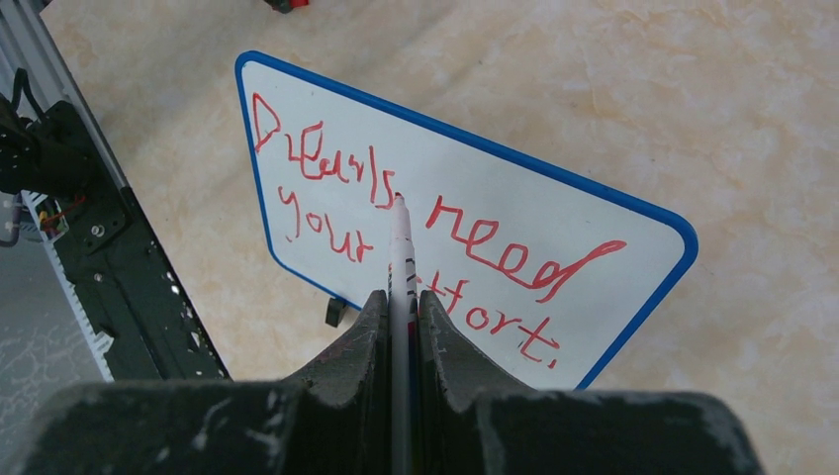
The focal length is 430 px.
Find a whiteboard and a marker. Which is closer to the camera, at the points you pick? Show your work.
Whiteboard: pixel (554, 257), depth ~ 25.0 cm
Marker: pixel (403, 266), depth ~ 15.0 cm
Comparison: 15.0 < 25.0
Closer: marker
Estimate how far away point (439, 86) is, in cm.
43.2
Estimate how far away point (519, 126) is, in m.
0.409
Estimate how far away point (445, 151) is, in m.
0.244
